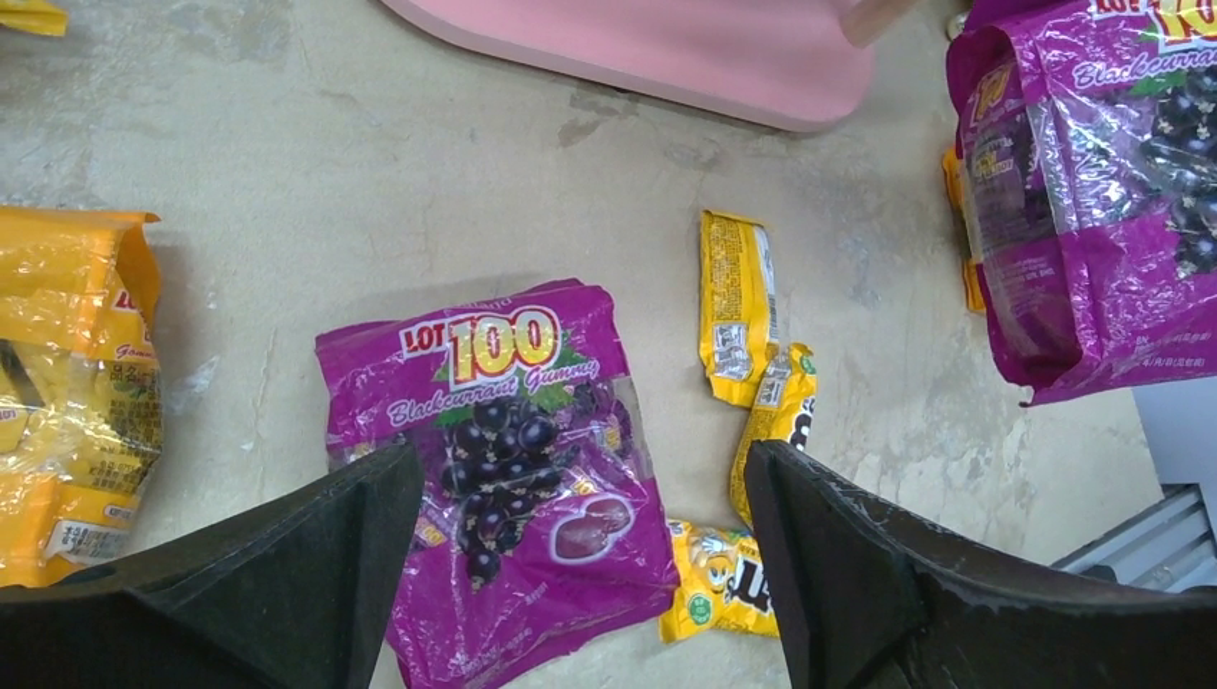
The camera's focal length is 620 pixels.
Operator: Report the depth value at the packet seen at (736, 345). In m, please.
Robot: 0.381 meters
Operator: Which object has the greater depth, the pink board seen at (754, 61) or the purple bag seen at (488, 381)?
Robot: the pink board
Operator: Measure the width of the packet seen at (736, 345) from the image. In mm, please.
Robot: 48 millimeters
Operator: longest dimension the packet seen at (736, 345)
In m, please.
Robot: 0.118 meters
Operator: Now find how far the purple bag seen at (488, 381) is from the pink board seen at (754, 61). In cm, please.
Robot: 30.0 centimeters
